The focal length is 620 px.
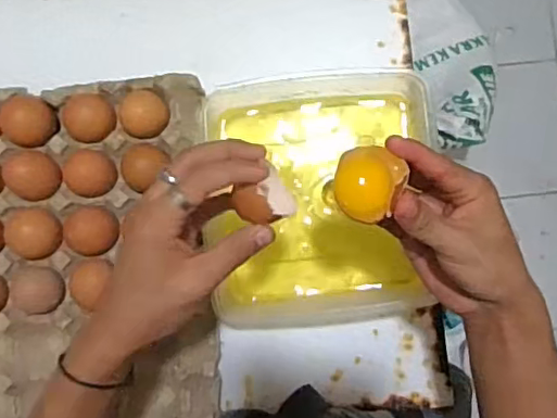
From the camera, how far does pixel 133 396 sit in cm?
55.6

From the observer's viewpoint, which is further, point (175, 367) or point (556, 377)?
point (175, 367)

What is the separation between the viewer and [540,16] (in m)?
1.325

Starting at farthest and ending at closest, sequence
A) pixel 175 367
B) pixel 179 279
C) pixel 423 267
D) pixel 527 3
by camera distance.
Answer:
pixel 527 3, pixel 175 367, pixel 423 267, pixel 179 279

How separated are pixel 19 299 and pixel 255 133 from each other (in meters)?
0.250

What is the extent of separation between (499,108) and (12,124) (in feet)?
3.555

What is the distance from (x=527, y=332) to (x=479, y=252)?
0.070 metres

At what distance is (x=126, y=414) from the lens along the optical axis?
55.4 centimetres

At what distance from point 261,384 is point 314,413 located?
86mm

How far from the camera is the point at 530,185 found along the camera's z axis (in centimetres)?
133.9

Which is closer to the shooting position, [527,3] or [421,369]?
[421,369]

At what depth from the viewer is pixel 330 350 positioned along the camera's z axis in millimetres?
587

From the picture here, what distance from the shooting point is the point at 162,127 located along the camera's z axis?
54.6cm

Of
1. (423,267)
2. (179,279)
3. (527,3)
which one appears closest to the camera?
(179,279)

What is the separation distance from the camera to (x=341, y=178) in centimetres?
36.2

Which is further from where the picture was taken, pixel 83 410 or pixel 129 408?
pixel 129 408

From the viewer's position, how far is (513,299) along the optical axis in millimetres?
382

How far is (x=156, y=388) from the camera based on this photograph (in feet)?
1.829

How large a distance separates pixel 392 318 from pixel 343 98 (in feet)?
0.689

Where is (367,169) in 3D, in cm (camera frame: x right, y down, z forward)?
(5.3, -2.3, 36.3)

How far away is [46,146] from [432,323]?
0.382 meters

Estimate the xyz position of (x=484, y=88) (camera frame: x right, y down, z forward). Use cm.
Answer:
(38.0, -22.1, 112.3)

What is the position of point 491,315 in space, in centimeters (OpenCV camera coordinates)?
(13.7, 6.8, 39.5)
